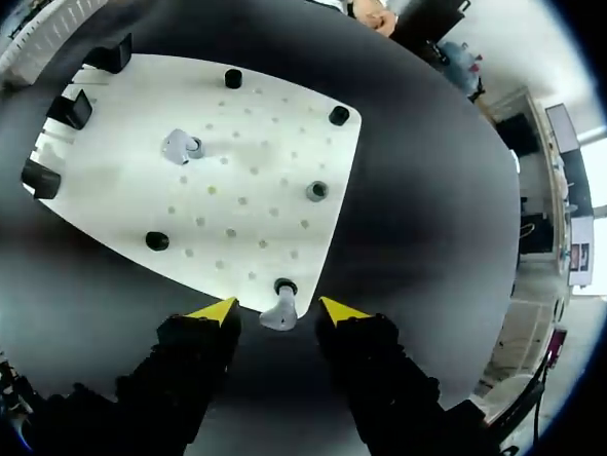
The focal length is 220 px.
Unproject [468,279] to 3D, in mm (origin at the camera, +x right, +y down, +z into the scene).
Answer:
(187, 58, 187)

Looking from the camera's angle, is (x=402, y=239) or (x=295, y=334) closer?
(x=295, y=334)

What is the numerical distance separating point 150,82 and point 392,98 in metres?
0.216

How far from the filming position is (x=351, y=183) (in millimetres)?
150

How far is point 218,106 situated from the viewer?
12.3cm

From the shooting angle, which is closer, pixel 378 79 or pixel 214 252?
pixel 214 252

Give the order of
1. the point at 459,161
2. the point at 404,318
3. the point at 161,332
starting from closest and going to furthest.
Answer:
the point at 161,332, the point at 404,318, the point at 459,161

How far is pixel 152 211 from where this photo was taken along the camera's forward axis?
0.109m

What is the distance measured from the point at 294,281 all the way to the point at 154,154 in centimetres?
12.2

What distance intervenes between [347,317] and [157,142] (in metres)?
0.152

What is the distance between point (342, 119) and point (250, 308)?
0.141 metres

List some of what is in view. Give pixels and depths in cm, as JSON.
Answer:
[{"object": "earbud", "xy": [276, 316], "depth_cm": 9.4}]

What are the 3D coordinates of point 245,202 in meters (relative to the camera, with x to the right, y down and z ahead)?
(-0.034, -0.015, 0.125)

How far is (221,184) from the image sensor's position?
0.399 ft

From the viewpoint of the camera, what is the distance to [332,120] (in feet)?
0.464

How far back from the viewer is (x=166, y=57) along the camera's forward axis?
11.2 cm

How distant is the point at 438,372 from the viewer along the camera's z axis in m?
0.173

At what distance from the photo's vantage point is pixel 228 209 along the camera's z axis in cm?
12.2
